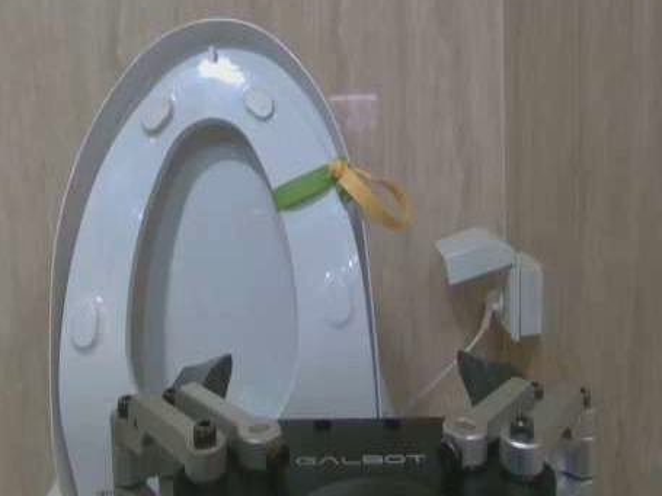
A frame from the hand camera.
The lid at (230, 290) — depth? (in mm)
617 millimeters.
am i right that the surface at (18, 224) is further from camera than the surface at (591, 67)
Reply YES or NO.
YES.
Need the closer of the surface at (316, 317) and the surface at (37, 191) to the camera.
The surface at (316, 317).
Please compare the surface at (341, 16) and the surface at (269, 266) and say which is nearer to the camera.
The surface at (269, 266).
